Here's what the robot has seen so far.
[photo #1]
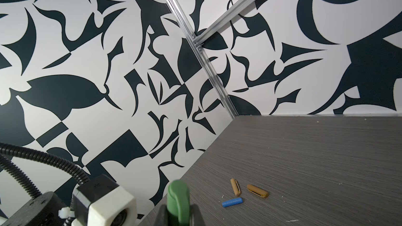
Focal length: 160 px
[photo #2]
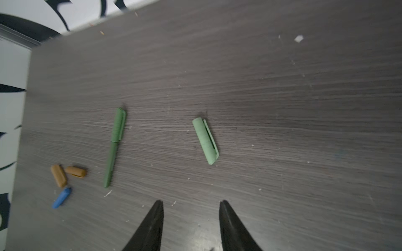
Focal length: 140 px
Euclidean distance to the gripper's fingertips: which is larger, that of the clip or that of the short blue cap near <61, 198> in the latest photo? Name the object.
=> short blue cap
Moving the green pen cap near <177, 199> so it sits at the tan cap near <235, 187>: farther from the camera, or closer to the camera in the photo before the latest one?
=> farther
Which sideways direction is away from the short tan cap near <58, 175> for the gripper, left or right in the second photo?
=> right
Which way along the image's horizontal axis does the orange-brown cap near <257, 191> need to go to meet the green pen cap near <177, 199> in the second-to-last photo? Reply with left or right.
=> left
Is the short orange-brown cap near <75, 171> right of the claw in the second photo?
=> no
